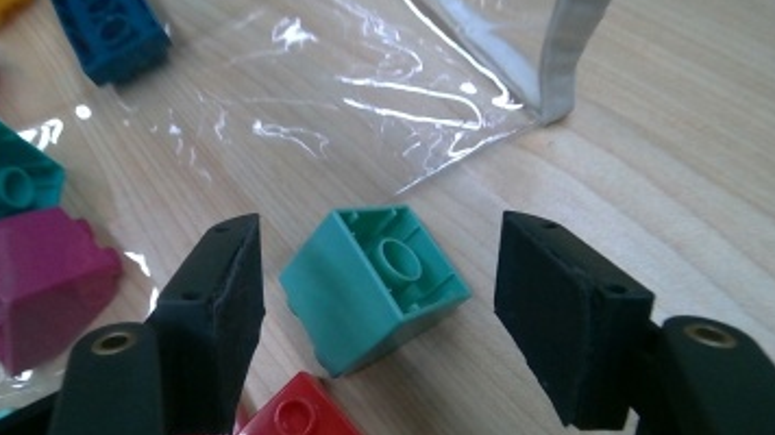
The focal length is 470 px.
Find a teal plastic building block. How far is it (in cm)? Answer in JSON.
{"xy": [371, 283], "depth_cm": 10.6}
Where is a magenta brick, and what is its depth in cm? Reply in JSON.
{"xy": [38, 275], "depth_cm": 12.5}
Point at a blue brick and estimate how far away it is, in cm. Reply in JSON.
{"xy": [118, 38], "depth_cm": 16.9}
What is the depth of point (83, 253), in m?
0.136
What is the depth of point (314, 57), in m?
0.172
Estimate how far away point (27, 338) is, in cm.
12.6
